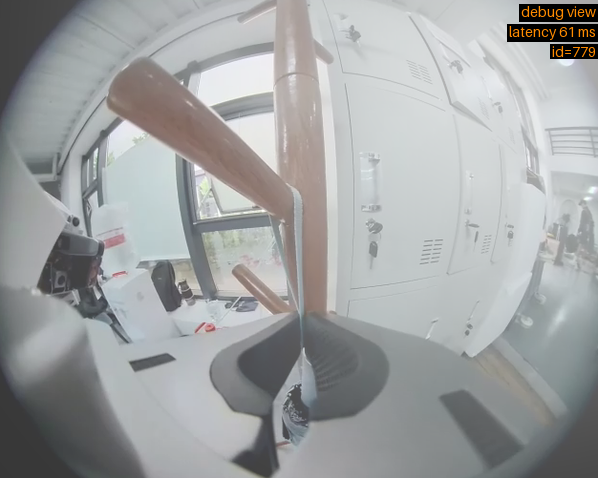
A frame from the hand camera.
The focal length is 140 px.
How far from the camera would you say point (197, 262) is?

1.052 metres

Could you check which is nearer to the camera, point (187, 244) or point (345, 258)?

Point (345, 258)

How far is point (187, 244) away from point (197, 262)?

0.175 metres

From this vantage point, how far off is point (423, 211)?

0.251 metres

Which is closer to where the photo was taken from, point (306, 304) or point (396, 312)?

Point (306, 304)

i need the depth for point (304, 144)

0.097 metres

